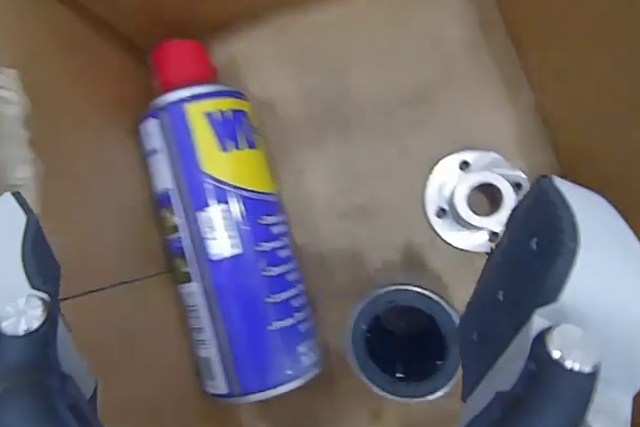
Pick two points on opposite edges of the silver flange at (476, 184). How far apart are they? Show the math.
Actual size ≈ 5.7 cm
Edge pixels: (444, 241), (495, 152)
Apparent size = √((495 − 444)² + (241 − 152)²) = 103 px
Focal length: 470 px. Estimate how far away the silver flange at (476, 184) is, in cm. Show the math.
Distance = focal length × actual size / apparent size = 470 × 5.7 / 103 = 26.0 cm
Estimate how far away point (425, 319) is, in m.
0.257
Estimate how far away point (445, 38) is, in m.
0.272
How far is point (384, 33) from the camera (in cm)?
28.1
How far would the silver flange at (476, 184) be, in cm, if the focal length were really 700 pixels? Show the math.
Distance = focal length × actual size / apparent size = 700 × 5.7 / 103 = 38.7 cm
